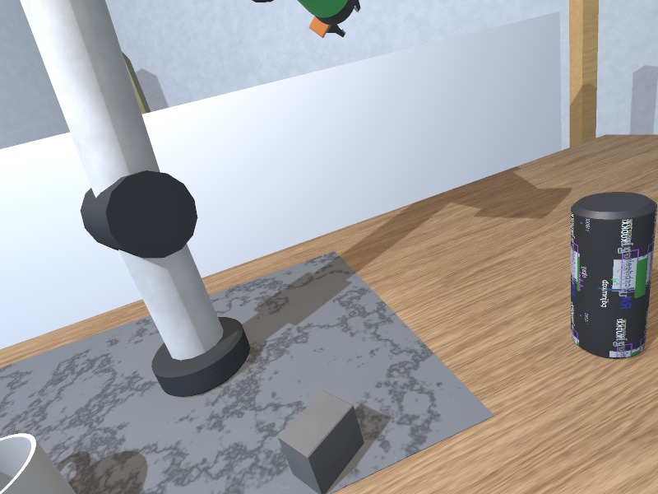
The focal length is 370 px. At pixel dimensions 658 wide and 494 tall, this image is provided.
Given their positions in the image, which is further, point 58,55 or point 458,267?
point 458,267

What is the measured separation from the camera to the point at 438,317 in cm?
42.5

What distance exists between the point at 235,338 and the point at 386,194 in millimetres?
649

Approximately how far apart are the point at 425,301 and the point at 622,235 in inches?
8.96

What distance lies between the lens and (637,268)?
0.275 meters

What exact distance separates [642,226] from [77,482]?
1.677 feet

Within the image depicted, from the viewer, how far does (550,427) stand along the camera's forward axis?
0.889 ft

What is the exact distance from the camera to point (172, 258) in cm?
37.6

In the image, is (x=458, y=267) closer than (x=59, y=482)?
No

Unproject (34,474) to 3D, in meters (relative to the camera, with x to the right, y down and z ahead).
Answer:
(-0.211, 0.163, 0.263)

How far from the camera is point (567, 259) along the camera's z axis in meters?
0.469

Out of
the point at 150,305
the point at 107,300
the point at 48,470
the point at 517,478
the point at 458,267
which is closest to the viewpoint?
the point at 517,478

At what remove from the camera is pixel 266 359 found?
431 millimetres

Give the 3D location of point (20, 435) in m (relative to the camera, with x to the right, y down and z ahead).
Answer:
(-0.244, 0.149, 0.290)

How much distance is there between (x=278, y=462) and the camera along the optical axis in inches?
11.80

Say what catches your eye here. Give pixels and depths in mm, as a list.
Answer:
- can (611, 272): 281 mm
- block (322, 441): 258 mm

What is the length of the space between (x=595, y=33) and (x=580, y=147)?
2.211 feet

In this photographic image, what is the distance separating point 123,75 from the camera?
0.336m
